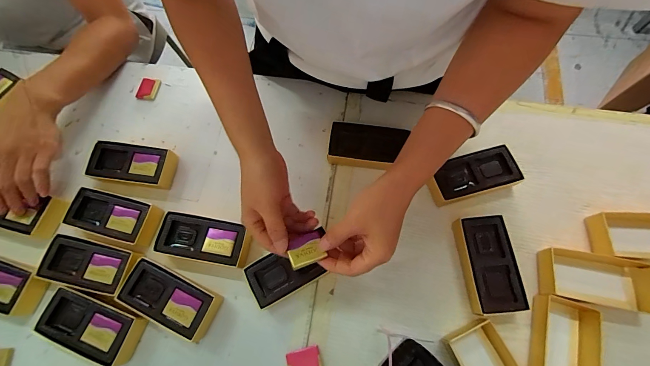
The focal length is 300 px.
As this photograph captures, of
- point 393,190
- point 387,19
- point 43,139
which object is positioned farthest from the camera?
point 43,139

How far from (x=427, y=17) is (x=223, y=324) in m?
0.398

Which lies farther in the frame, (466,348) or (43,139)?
(43,139)

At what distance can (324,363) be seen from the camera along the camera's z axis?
1.174ft

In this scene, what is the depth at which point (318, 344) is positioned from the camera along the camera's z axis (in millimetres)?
367

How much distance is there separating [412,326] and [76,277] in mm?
421

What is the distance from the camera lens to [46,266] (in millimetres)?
386

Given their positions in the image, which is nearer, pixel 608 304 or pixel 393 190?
pixel 393 190

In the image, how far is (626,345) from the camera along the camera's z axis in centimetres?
37.0

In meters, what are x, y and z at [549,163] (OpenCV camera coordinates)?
(0.333, -0.029, 0.445)

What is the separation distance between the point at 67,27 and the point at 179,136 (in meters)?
0.490

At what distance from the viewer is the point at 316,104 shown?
0.489 m

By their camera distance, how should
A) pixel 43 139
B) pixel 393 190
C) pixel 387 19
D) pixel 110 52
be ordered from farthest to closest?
1. pixel 110 52
2. pixel 43 139
3. pixel 393 190
4. pixel 387 19

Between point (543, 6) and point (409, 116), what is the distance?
25.6 cm

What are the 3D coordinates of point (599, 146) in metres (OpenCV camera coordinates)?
(0.407, -0.054, 0.445)

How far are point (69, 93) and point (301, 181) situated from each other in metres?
0.368

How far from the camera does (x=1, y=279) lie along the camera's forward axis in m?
0.381

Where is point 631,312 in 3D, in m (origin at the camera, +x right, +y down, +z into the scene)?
(0.374, 0.157, 0.365)

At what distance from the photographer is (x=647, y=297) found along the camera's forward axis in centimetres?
35.3

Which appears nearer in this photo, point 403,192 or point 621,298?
point 403,192

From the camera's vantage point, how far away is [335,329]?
0.373m

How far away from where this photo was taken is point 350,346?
0.365m

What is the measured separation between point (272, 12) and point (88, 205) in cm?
35.7
